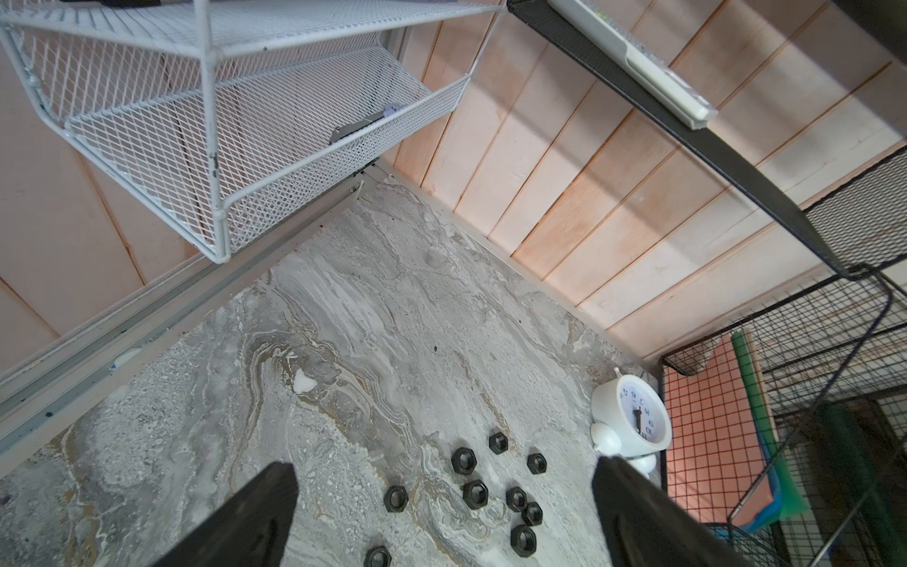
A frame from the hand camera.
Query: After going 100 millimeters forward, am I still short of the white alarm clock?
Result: Yes.
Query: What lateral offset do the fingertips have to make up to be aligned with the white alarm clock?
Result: Right 228 millimeters.
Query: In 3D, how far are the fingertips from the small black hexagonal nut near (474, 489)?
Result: ~235 millimeters.
